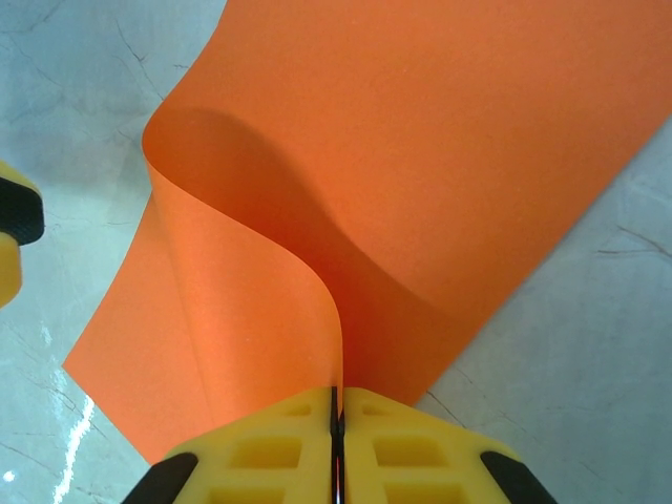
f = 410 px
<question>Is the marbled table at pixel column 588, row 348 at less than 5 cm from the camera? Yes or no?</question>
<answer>No.</answer>
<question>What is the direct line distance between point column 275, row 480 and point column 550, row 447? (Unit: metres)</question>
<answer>0.057 m.</answer>
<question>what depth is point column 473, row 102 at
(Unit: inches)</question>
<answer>3.1 in.</answer>
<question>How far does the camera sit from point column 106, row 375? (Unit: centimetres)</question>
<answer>14.5 cm.</answer>
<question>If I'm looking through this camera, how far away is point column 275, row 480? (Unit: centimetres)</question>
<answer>5.6 cm.</answer>
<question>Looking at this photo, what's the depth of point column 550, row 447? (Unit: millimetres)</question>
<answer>81 mm.</answer>
